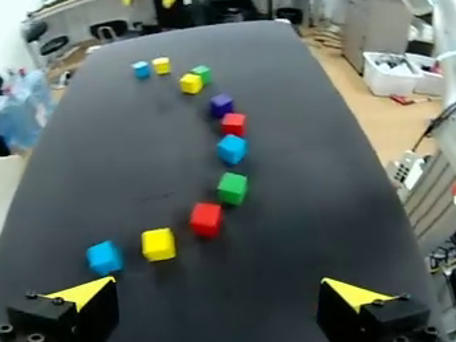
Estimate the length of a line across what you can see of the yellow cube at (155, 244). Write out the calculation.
Actual span ≈ 4.0 cm
Edges: (142, 247), (174, 242)
Span in pixels = √((174 - 142)² + (247 - 242)²) = 32 px
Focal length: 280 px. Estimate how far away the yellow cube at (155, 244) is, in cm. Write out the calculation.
Distance from the camera = focal length × actual span / span in pixels = 280 × 4.0 / 32 = 35.0 cm
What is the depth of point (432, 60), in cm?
164.5
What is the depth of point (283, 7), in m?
2.613
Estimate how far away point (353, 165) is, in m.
0.417
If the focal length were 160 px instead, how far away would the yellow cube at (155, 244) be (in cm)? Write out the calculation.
Distance from the camera = focal length × actual span / span in pixels = 160 × 4.0 / 32 = 20.0 cm
